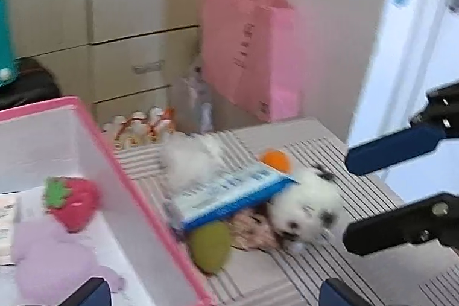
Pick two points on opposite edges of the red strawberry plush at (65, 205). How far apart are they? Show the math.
Real size ~ 5.9 cm
Opposite edges: (43, 205), (99, 205)
Size in the image = 99 - 43 = 56 px
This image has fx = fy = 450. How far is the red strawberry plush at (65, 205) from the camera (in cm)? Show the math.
Depth = focal length * real size / size in the image = 450 * 5.9 / 56 = 47.4 cm
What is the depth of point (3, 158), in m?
0.444
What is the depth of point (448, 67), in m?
0.842
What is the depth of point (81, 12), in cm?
108.3
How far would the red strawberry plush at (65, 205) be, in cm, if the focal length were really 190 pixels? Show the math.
Depth = focal length * real size / size in the image = 190 * 5.9 / 56 = 20.0 cm
